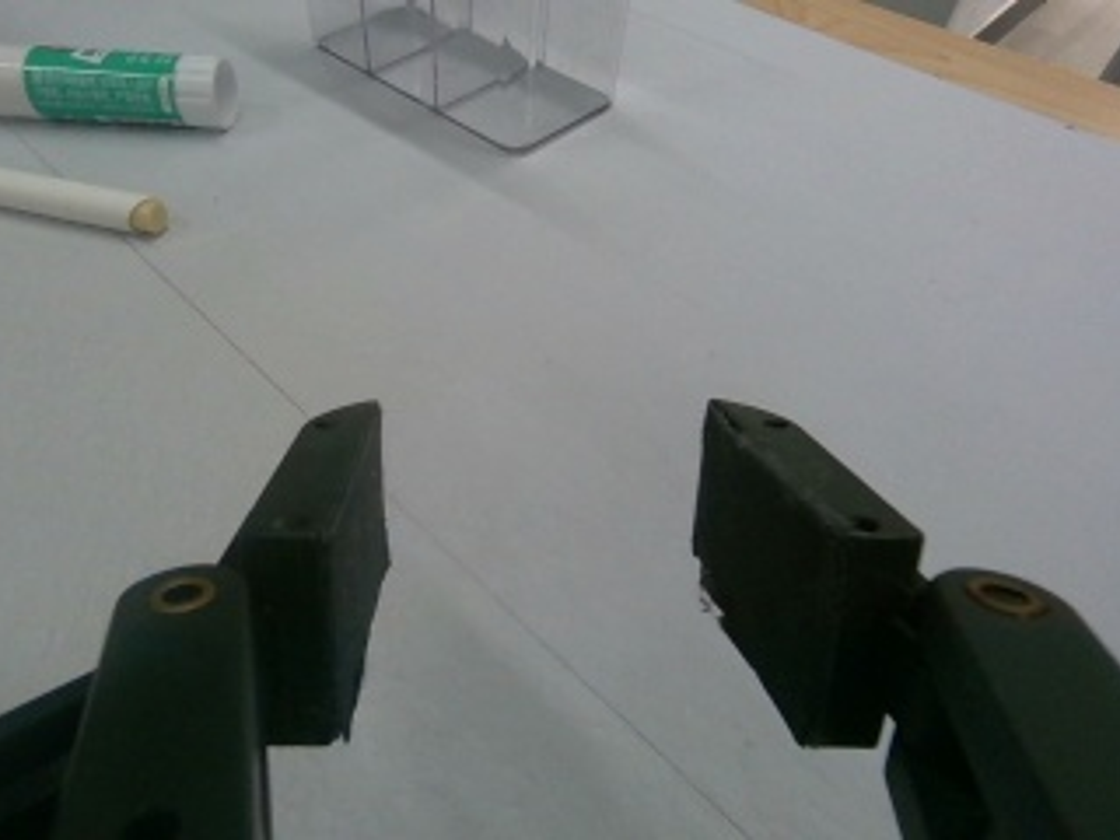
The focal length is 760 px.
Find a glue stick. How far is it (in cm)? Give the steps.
Pixel: (47, 82)
Edges: (95, 121), (100, 52)
Size in the image = sqrt((100 - 95)^2 + (121 - 52)^2) = 69 px
Actual size ≈ 2.4 cm
Distance = focal length * actual size / size in the image = 760 * 2.4 / 69 = 26.4 cm
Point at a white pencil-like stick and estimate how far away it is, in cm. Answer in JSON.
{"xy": [5, 187], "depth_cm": 24.8}
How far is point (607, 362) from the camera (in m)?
0.21
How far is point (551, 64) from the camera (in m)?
0.26
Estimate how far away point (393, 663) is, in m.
0.16
